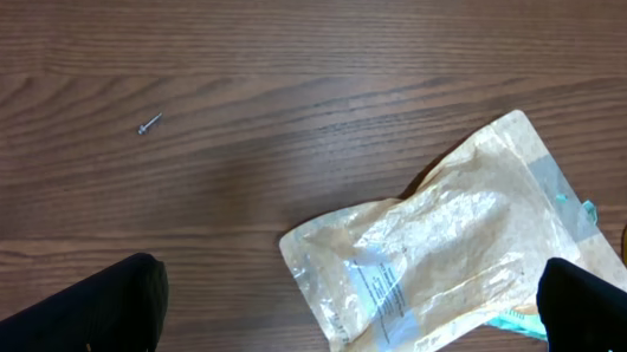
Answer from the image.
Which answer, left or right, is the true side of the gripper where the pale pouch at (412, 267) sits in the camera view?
Right.
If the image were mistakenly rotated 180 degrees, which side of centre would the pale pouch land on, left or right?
Left.
